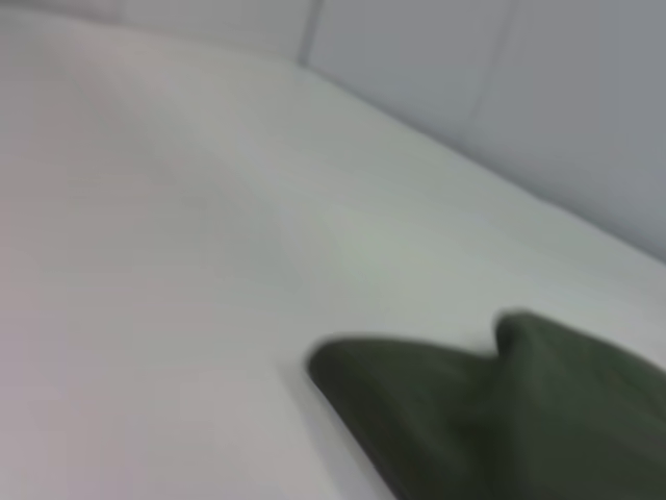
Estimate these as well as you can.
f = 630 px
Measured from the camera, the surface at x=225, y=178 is 55.3 centimetres away.
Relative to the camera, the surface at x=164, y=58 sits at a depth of 88.5 centimetres.
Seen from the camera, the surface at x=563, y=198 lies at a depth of 96.6 centimetres.
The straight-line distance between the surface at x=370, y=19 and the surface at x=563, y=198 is 48.6 centimetres.
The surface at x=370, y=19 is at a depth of 116.6 centimetres.
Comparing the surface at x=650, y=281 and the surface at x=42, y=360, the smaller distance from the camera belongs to the surface at x=42, y=360.
